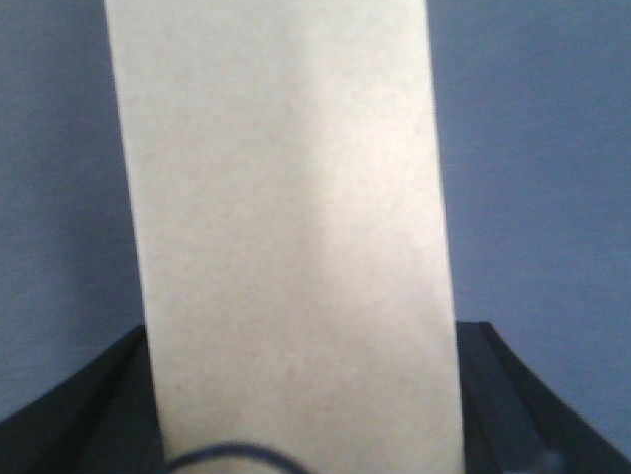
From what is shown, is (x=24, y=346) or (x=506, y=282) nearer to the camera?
(x=24, y=346)

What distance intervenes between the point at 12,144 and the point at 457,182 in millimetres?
230

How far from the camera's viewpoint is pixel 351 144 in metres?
0.09

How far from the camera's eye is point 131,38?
0.264 feet

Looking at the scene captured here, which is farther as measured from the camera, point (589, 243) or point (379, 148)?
point (589, 243)

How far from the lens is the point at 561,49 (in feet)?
0.91

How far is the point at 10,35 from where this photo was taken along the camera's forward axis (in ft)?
0.79

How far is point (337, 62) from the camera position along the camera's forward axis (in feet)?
0.27

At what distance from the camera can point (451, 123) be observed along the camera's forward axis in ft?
0.90

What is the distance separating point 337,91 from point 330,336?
0.04 m

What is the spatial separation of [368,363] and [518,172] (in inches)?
8.92

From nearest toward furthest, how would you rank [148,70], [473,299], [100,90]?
[148,70] < [100,90] < [473,299]

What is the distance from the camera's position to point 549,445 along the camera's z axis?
0.07 m

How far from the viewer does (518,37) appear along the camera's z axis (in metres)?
0.27

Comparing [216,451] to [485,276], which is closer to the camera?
[216,451]

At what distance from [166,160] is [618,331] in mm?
297

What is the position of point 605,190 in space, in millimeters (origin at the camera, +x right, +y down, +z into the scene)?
(163, -27, 287)

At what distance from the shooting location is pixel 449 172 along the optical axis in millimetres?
274

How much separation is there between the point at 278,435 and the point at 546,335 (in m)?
0.25

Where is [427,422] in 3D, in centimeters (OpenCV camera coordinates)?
(1.9, 3.1, 8.7)

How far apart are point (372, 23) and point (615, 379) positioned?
29.3 cm

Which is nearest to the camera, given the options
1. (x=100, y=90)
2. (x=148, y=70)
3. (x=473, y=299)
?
(x=148, y=70)

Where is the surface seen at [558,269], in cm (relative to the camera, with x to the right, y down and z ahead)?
(13.7, 1.8, 28.7)
